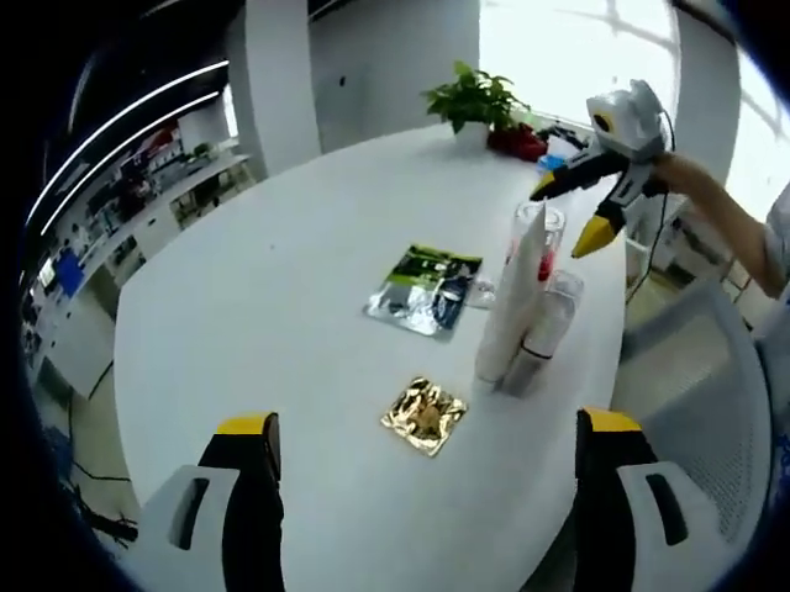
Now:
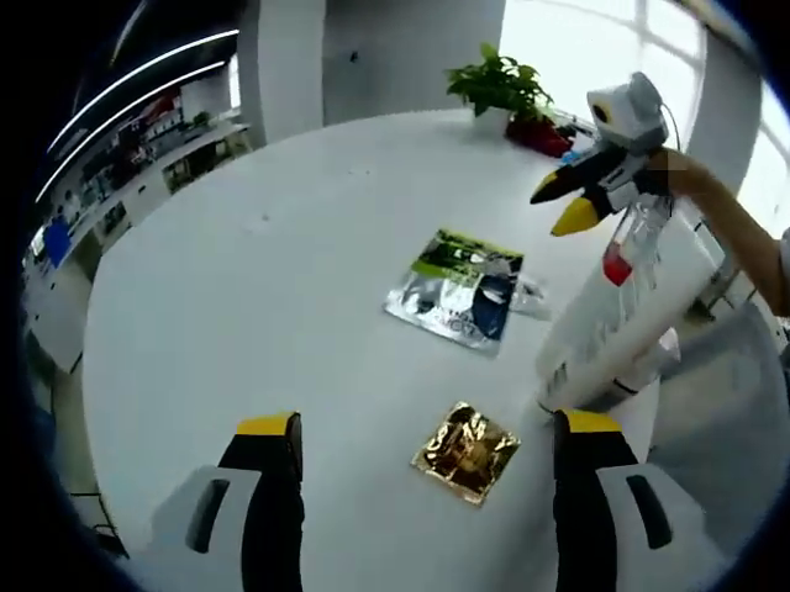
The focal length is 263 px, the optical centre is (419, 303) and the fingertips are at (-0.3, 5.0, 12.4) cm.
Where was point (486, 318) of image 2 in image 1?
[444, 312]
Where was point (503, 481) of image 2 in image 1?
[453, 436]
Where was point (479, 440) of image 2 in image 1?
[432, 405]
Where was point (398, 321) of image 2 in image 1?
[374, 321]
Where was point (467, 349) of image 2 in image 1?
[426, 337]
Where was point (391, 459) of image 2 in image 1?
[362, 420]
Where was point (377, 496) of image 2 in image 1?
[353, 448]
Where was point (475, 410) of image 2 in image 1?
[430, 382]
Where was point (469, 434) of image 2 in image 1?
[424, 400]
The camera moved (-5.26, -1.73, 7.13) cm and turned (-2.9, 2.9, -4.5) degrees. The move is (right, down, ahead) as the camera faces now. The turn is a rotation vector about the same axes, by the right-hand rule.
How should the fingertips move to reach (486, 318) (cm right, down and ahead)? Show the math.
In image 1: (444, 312)
Lens distortion: small
Corrected for the turn = (444, 312) rotated by (2.9, -2.9, 4.5) degrees = (430, 300)
Shift in x = 430 - 486 = -56 px
Pixels from centre = 430 - 419 = 11 px
Depth = (focal length * move right - pixels from centre * move ahead) / shift = (263 * (-5.26) - 11 * 7.13) / (-56) = (-1383.38 - 78.43) / (-56) = -1461.81 / (-56) = 26.1 cm
Right of the camera ≈ 6.9 cm
Down from the camera ≈ 1.6 cm
From the fingertips = (right, down, depth) - fingertips = (6.9, 1.6, 26.1) - (-0.3, 5.0, 12.4) = (7.2, -3.4, 13.7) cm
Would closing now pinch that exact spot? no
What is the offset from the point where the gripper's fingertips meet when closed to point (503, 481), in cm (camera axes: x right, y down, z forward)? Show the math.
In image 1: (453, 436)
Lens distortion: too large to triangulate
Depth ≈ 15.5 cm
Right of the camera ≈ 6.2 cm
Down from the camera ≈ 13.3 cm
From the fingertips = (right, down, depth) - fingertips = (6.2, 13.3, 15.5) - (-0.3, 5.0, 12.4) = (6.5, 8.3, 3.1) cm
Would closing now pinch that exact spot? no
